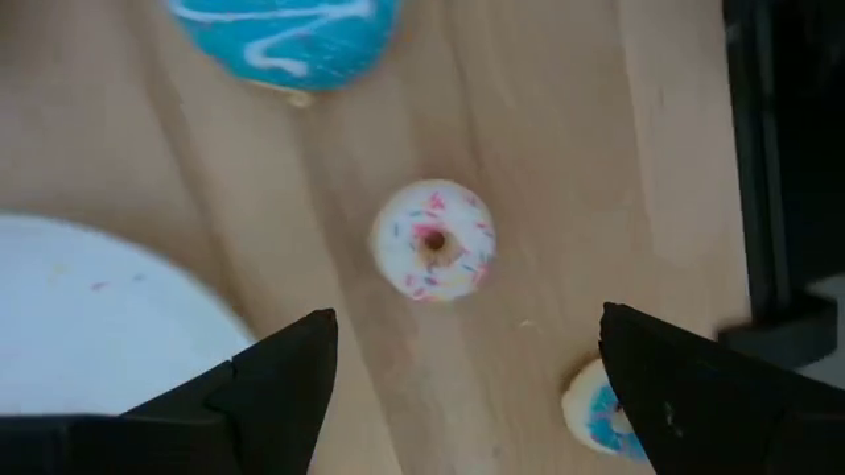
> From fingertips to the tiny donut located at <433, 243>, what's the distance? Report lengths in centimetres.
7.2
